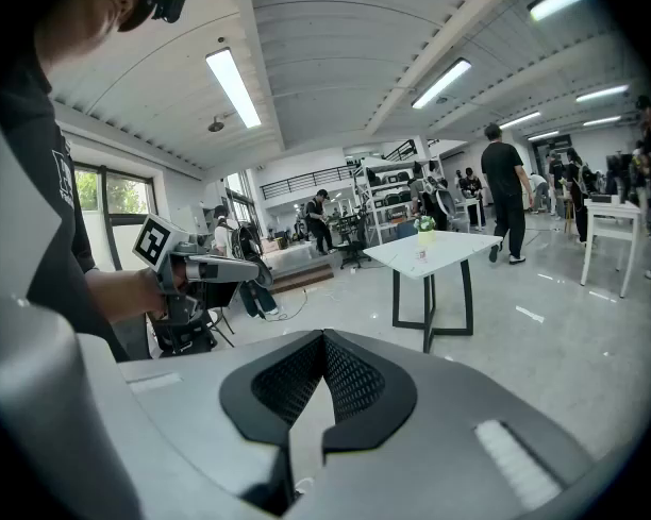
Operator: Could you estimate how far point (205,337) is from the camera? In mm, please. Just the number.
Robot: 1098
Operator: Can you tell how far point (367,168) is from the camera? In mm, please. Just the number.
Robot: 2642
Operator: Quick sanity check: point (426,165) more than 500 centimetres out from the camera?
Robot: no
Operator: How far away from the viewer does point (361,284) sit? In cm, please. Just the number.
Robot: 237
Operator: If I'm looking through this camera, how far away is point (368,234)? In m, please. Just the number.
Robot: 3.52
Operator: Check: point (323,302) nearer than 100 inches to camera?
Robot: yes
